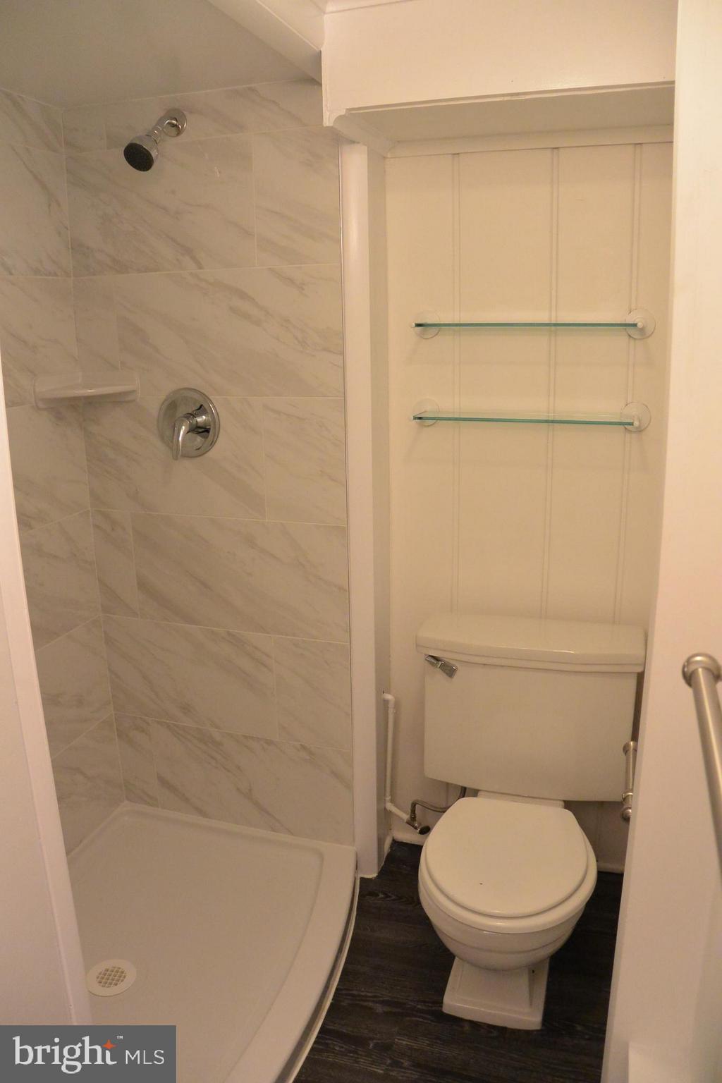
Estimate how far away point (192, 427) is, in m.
2.004
